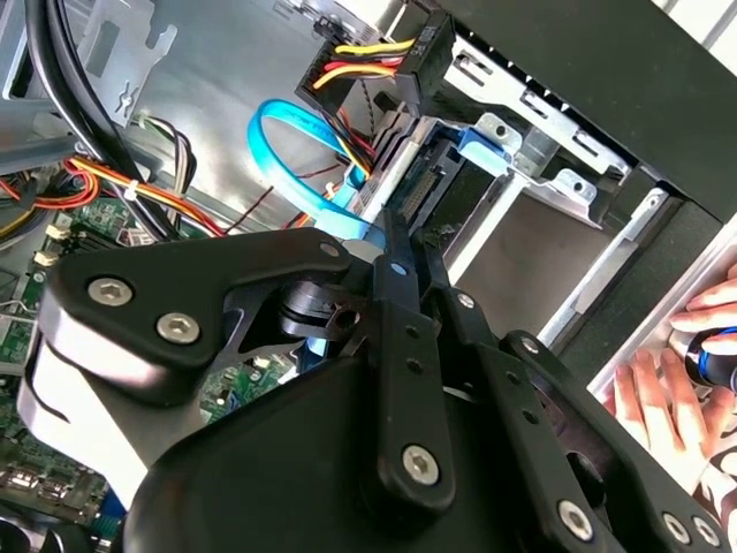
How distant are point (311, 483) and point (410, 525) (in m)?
0.01

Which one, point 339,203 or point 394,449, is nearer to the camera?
point 394,449

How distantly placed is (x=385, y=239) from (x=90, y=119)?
141mm

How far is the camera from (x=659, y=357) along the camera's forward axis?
15.10 inches

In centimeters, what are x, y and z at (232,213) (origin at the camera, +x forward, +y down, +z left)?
(31.4, -4.1, 9.3)

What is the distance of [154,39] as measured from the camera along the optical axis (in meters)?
0.22

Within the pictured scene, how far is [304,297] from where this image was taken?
108mm

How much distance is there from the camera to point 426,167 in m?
0.17

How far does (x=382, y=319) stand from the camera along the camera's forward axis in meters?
0.09

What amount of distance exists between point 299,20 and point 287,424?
10.71 inches

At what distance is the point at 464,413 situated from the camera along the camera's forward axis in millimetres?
89

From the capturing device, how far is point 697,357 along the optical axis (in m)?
0.36

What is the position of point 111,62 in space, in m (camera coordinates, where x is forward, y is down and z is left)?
(0.223, -0.104, 0.126)

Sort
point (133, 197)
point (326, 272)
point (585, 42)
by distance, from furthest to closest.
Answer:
point (133, 197)
point (585, 42)
point (326, 272)

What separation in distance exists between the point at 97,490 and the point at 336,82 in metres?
0.38

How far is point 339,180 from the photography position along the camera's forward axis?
30.1 cm

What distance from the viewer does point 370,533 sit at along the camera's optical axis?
0.06 meters

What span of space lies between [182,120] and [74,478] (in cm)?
29.1

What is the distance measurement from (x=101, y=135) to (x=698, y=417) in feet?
1.48

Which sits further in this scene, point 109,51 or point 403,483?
point 109,51

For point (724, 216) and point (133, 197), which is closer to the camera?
point (724, 216)

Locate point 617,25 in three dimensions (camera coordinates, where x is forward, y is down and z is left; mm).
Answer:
(130, -72, -73)

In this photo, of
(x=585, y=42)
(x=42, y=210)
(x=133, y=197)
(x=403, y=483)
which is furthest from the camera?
(x=42, y=210)
